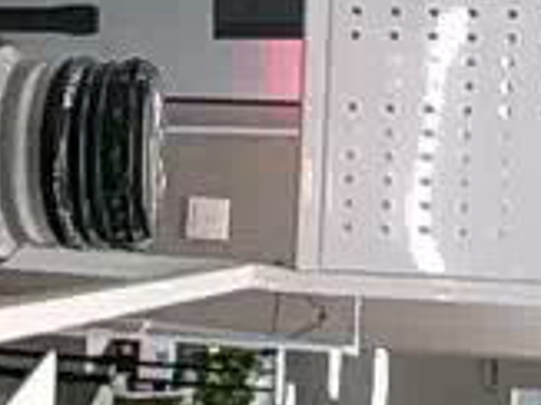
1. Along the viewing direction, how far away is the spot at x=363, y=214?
50 cm
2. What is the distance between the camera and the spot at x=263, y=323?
218 cm
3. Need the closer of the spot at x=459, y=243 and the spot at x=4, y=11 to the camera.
The spot at x=459, y=243
